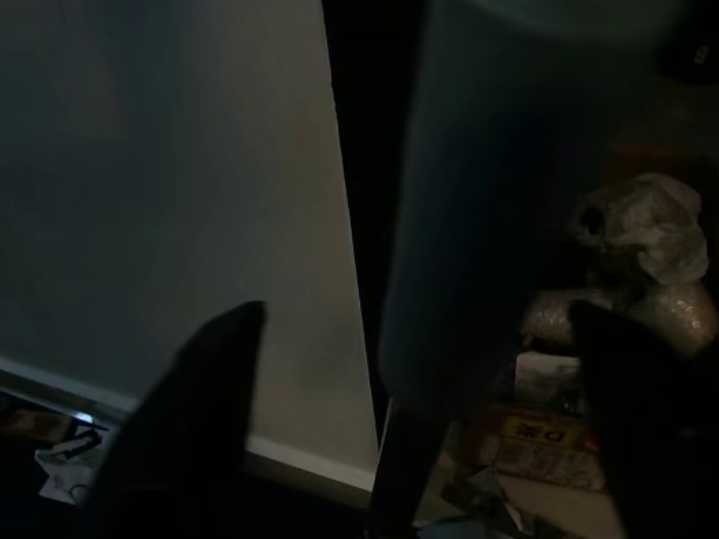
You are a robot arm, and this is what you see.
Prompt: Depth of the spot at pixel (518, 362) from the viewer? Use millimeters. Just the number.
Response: 639

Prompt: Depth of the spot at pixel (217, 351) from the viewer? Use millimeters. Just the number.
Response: 92

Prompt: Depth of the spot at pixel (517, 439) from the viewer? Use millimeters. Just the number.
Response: 587

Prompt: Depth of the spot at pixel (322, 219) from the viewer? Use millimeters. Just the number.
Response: 288

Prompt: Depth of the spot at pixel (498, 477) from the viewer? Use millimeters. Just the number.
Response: 639

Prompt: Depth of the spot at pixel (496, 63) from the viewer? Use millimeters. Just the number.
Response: 61

